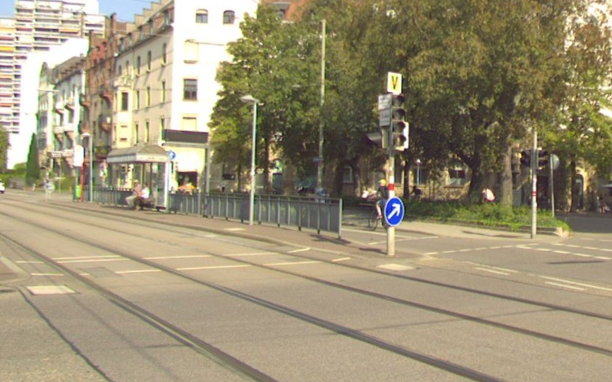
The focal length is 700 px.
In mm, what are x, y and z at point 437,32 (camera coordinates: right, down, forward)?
(4802, -5659, 25289)

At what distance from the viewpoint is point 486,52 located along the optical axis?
23.4 m

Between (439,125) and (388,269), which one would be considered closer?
(388,269)

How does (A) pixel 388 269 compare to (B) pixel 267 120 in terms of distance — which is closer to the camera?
(A) pixel 388 269

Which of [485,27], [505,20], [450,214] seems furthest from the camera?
[450,214]

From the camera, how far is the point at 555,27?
2334cm

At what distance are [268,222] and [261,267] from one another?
9742mm

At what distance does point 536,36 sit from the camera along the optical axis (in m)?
23.0

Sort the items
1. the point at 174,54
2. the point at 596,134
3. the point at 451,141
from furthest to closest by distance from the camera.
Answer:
the point at 174,54 > the point at 596,134 > the point at 451,141

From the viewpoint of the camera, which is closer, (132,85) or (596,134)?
(596,134)

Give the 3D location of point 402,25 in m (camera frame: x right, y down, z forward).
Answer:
(4.37, -7.35, 31.73)

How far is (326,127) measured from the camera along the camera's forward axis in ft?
131

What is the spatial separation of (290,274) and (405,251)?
4035mm

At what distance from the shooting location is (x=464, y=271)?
11.9 meters

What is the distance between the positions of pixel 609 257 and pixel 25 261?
11622 millimetres

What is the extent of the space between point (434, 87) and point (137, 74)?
59154mm

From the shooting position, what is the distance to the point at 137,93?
76.8 meters

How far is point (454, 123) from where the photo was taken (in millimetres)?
32009

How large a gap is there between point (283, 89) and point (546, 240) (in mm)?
22533

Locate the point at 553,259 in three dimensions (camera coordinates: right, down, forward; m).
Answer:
(5.24, 1.42, 14.39)

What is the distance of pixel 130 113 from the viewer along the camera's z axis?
7884cm

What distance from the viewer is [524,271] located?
38.7ft

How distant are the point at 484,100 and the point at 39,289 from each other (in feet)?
62.5
